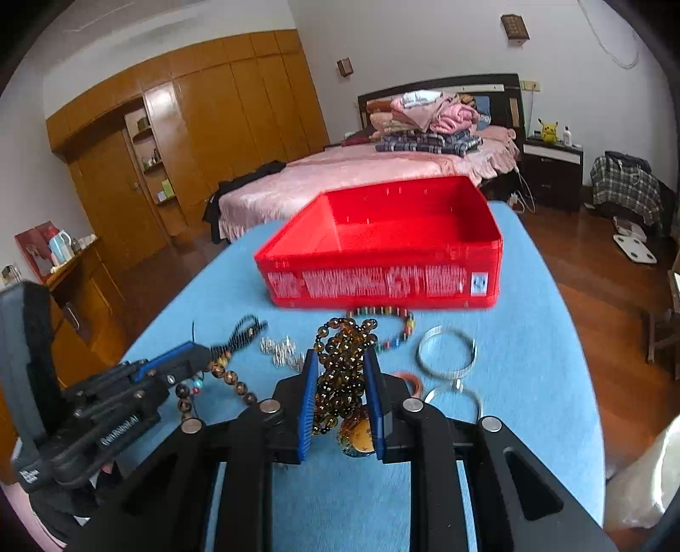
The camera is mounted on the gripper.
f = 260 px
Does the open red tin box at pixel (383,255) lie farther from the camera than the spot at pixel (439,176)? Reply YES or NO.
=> NO
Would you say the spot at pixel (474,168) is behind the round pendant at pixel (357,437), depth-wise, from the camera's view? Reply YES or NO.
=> YES
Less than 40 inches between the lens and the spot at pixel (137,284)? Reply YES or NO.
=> NO
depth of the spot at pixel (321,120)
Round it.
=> 127 inches
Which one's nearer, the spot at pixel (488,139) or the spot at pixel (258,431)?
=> the spot at pixel (258,431)
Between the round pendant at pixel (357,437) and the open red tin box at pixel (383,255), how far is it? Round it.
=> 6 inches
